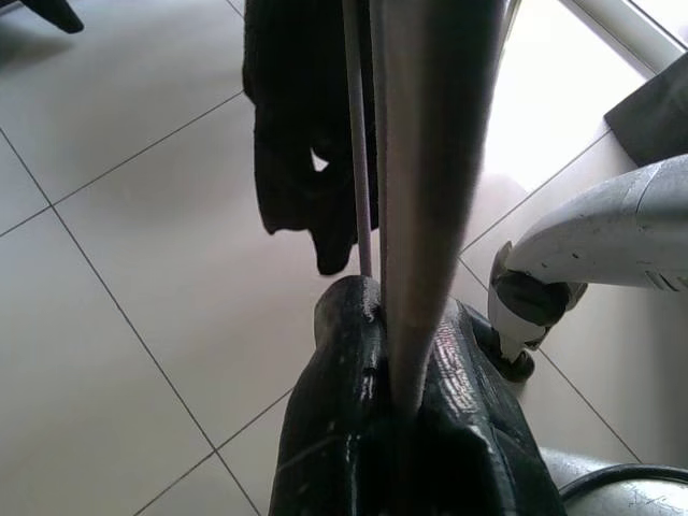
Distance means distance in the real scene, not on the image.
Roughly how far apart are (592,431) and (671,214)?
25.34 inches

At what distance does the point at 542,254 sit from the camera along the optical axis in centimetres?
46.4

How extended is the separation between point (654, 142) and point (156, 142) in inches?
44.06

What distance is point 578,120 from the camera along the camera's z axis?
1.030 meters

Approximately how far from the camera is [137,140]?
87.9cm

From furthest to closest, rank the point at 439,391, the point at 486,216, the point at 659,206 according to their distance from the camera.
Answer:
the point at 486,216 → the point at 659,206 → the point at 439,391

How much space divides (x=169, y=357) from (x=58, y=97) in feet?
1.966

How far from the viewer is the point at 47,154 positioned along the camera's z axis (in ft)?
2.815

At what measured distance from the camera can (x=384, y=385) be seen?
6.3 centimetres

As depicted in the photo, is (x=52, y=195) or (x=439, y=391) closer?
(x=439, y=391)

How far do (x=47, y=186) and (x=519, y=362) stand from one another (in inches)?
38.32

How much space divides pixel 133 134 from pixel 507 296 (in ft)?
2.588

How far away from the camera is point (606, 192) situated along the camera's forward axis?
0.388m

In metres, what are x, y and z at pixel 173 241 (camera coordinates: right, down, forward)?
(-0.335, -0.046, 0.837)

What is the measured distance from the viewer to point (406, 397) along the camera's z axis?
2.45 inches

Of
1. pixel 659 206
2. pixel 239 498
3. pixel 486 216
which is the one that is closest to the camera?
pixel 659 206

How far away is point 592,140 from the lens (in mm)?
1015

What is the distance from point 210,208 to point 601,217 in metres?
0.694

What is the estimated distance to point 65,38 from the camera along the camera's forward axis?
92.2cm

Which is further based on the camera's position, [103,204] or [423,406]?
[103,204]

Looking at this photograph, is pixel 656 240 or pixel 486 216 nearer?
pixel 656 240

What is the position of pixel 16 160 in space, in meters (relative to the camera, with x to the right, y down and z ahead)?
(-0.655, -0.210, 0.849)

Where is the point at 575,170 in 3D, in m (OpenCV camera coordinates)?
(0.530, -0.220, 0.986)
